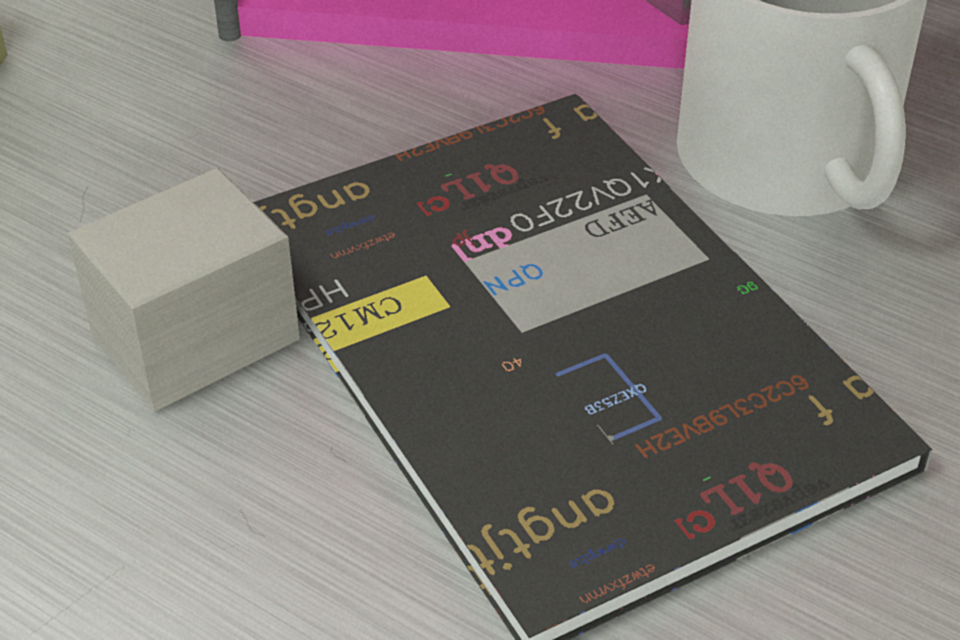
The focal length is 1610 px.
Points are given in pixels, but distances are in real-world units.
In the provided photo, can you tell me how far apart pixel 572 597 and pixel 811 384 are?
12.1 cm

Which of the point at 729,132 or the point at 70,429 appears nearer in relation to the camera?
the point at 70,429

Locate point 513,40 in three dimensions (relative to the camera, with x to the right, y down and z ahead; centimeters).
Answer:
(1.4, -12.0, 68.9)

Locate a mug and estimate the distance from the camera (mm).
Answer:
(797, 101), 581 mm

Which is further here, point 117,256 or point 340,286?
point 340,286

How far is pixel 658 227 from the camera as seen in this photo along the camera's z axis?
1.954 ft

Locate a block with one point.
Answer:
(186,287)

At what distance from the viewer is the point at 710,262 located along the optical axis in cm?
58.2

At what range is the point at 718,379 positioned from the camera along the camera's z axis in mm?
540

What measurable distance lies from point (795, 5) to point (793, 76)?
0.085 m

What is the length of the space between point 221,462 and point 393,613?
8.4 cm

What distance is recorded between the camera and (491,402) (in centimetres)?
53.2

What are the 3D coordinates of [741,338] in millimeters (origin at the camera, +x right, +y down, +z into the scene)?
(90, 6, 554)

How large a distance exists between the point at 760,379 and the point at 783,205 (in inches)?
3.98

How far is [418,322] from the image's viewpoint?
56.0cm

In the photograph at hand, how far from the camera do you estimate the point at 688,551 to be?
19.21 inches

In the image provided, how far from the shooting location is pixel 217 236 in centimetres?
53.3

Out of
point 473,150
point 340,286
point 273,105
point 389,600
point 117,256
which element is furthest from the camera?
point 273,105

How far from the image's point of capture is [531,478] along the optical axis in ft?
1.669
